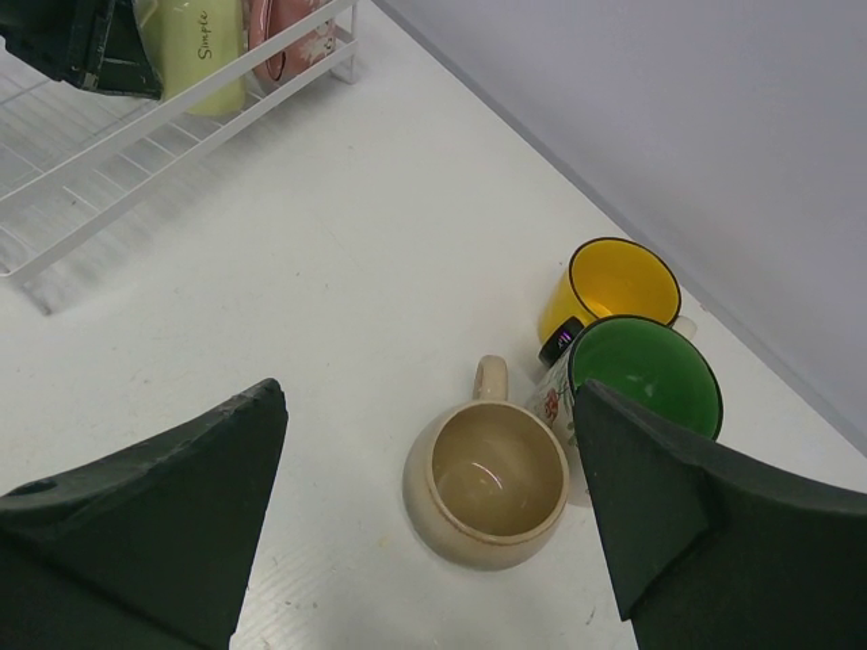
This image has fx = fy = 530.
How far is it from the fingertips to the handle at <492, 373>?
0.208 m from the fingertips.

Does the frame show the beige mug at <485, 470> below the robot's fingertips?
Yes.

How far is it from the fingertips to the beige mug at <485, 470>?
0.247 m from the fingertips.

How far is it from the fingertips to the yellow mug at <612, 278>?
0.333 m from the fingertips.

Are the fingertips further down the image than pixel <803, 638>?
No.

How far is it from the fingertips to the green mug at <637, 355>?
0.266 m from the fingertips.

